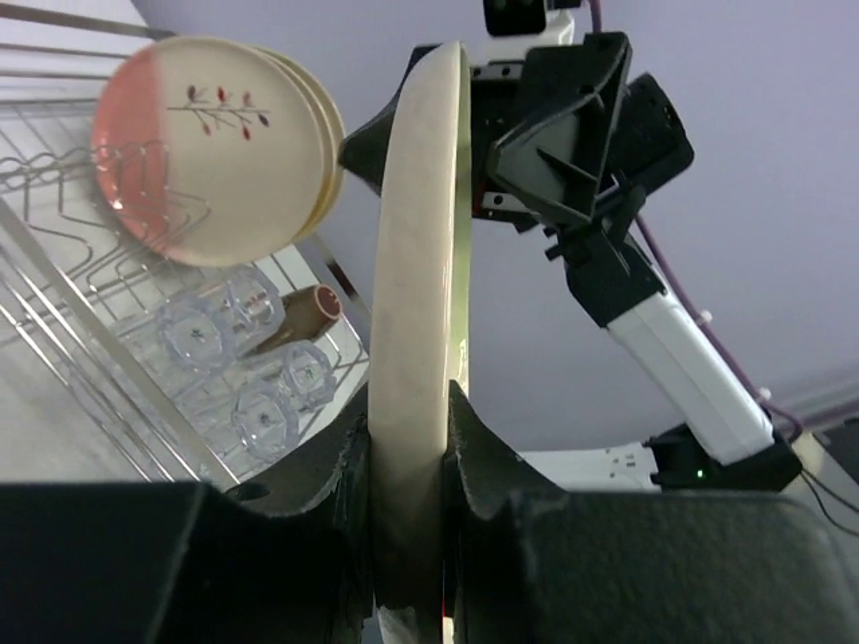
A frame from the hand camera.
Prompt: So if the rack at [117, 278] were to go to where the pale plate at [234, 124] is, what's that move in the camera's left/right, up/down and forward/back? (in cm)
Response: 11.4cm to the right, 13.7cm up, 1.4cm back.

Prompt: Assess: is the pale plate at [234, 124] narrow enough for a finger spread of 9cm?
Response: No.

